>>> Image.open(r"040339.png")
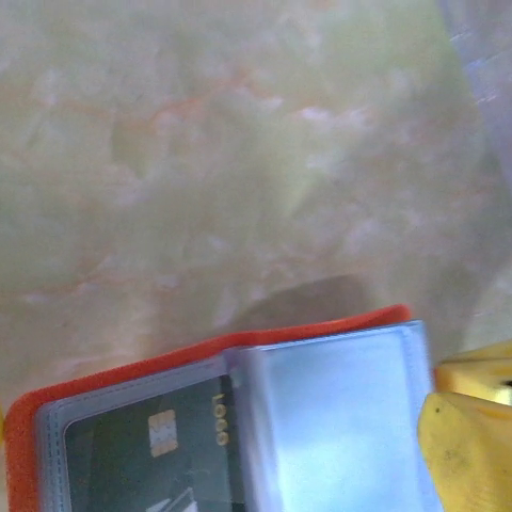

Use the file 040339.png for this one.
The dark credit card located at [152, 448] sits thirty-two millimetres from the gripper's fingertips.
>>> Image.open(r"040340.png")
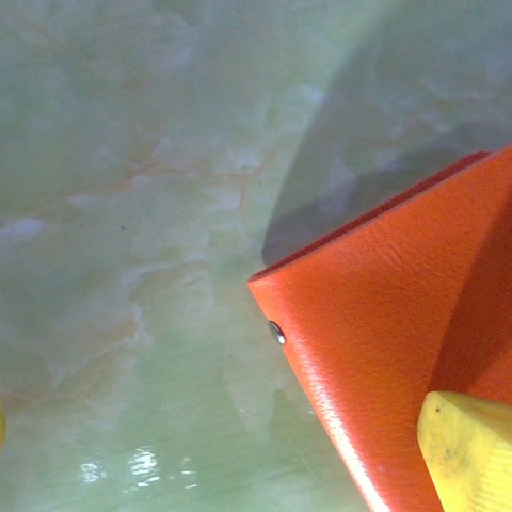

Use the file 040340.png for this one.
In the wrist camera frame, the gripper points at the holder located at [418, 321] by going up.
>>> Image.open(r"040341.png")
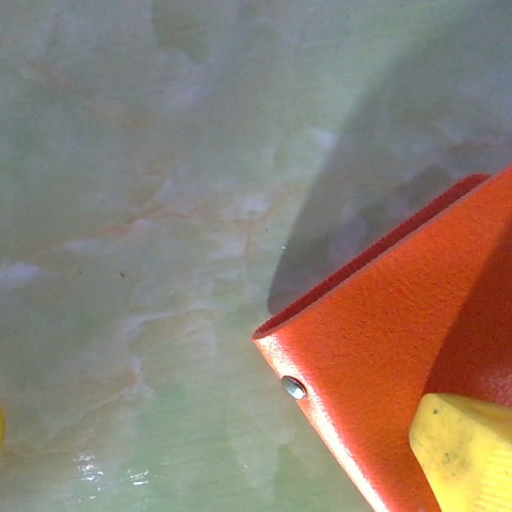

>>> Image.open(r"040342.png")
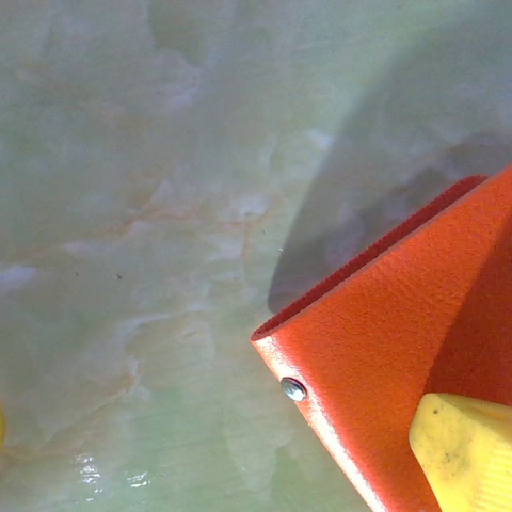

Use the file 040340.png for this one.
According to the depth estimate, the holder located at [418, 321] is ninety-two millimetres from the camera.
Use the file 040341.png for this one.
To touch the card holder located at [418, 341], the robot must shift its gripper forty-four millimetres to the right, fourteen millimetres up and one millimetre back.
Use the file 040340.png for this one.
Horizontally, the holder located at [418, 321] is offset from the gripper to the right.
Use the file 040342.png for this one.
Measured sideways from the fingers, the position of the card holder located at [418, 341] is forty-four millimetres to the right.
